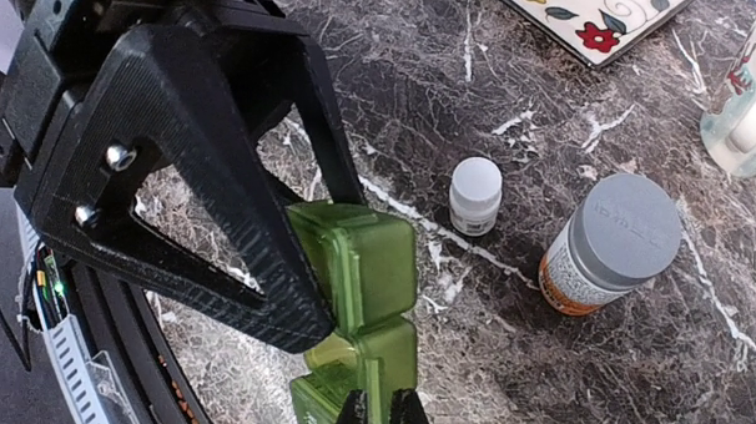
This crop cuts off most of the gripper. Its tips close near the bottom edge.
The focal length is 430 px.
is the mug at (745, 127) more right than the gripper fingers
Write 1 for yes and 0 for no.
1

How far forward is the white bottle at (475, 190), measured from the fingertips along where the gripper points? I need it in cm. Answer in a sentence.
In the pointing direction, the distance still to close between the jaws and the white bottle at (475, 190) is 15.5 centimetres.

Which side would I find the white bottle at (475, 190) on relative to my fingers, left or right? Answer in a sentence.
To center on the white bottle at (475, 190), the arm must translate right.

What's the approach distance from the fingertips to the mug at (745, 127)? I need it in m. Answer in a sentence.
The fingertips would draw even with the mug at (745, 127) after a forward move of 0.122 metres.

